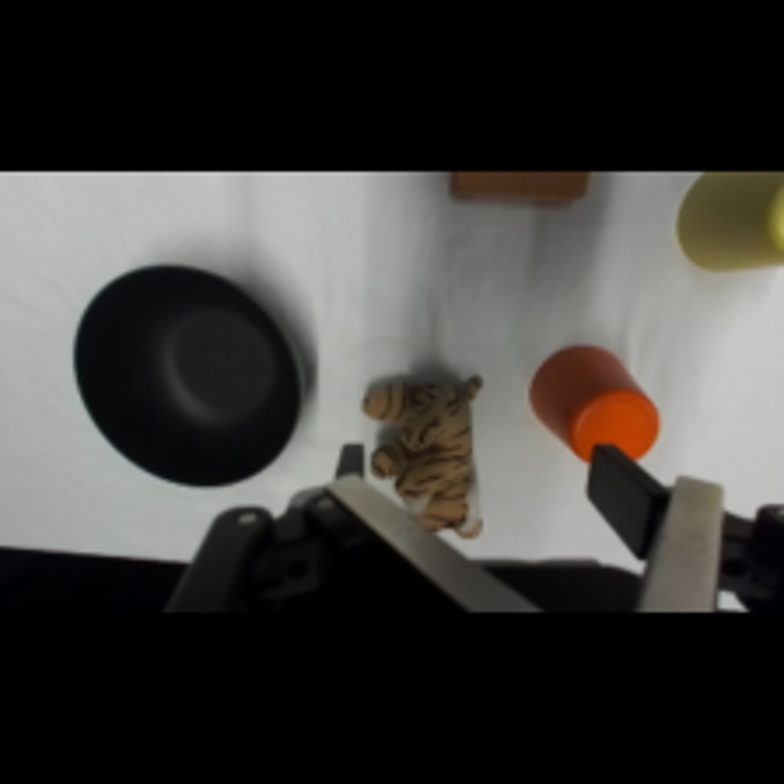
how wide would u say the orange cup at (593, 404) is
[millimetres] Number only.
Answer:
59
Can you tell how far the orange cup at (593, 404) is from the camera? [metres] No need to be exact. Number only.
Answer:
0.27
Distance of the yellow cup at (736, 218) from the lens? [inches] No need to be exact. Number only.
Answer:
10
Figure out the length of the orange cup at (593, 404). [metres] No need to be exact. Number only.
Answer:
0.09
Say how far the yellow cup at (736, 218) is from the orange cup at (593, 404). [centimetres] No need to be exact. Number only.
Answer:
14
